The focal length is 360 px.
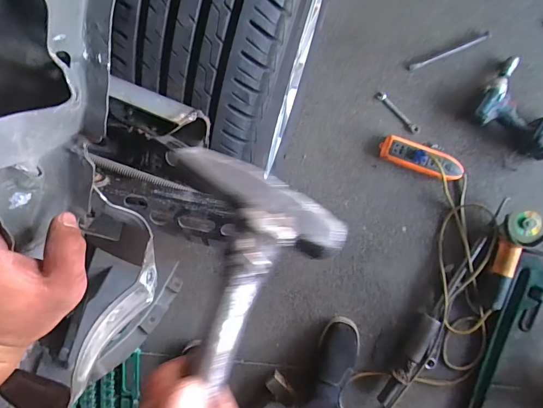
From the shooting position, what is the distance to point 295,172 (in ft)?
3.42

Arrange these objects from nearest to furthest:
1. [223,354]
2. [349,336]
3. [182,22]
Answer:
[223,354] → [182,22] → [349,336]

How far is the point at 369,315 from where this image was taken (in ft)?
3.37

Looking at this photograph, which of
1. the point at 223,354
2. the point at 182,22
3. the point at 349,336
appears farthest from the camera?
the point at 349,336

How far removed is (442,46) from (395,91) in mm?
187

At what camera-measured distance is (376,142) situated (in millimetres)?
1051

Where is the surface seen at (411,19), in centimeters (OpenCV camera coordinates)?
(40.0, -52.4, 103.0)

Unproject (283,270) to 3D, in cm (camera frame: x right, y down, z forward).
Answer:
(3.5, 19.1, 104.4)

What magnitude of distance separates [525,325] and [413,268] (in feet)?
1.10

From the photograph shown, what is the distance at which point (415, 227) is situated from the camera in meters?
1.03

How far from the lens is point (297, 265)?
1.03 metres

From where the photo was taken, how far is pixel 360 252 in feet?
3.39

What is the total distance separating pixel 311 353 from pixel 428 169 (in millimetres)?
612

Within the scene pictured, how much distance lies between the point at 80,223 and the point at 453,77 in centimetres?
107.5

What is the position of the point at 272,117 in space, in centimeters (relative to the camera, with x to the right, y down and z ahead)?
(0.1, -10.8, 45.1)

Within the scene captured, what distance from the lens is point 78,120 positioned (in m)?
0.25

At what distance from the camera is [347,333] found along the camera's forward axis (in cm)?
98.5

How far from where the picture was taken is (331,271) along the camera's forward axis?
103.1 cm

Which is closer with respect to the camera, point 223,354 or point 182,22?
point 223,354

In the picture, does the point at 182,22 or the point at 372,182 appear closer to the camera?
the point at 182,22

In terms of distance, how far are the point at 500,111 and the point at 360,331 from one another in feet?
2.42

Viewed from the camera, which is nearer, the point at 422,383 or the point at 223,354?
the point at 223,354
